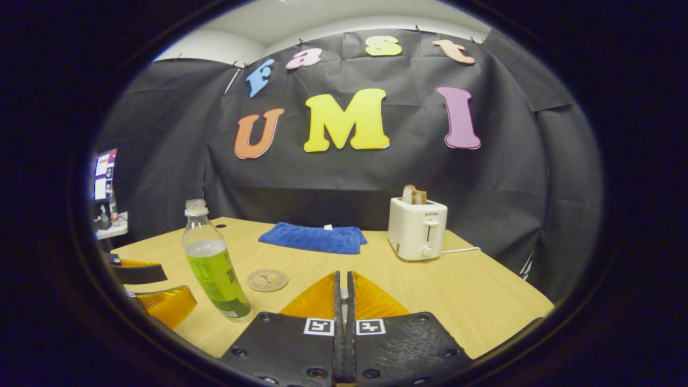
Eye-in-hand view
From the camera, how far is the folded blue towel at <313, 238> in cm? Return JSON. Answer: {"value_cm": 57.3}
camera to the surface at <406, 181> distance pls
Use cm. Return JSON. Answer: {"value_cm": 64.8}
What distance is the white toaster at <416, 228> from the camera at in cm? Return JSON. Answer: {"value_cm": 41.4}
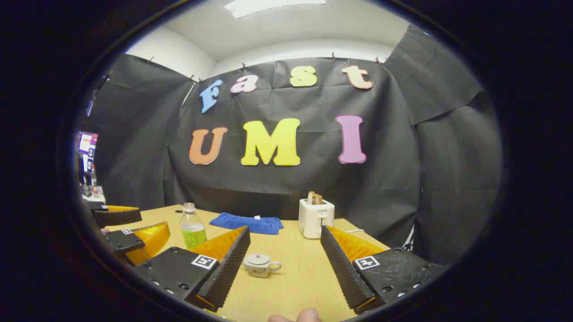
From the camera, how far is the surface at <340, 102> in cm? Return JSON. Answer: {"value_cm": 80.0}
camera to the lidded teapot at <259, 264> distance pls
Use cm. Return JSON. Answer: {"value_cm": 27.8}
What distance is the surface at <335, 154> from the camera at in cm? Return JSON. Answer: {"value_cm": 77.6}
